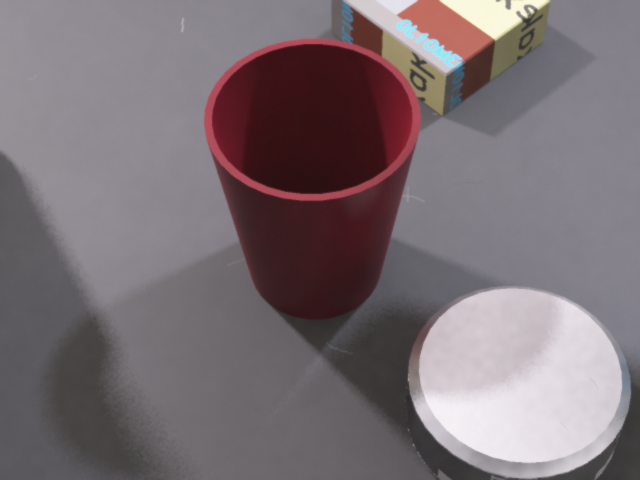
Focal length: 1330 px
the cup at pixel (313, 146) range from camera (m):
0.56
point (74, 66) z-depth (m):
0.65
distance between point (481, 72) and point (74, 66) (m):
0.20
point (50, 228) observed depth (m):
0.59
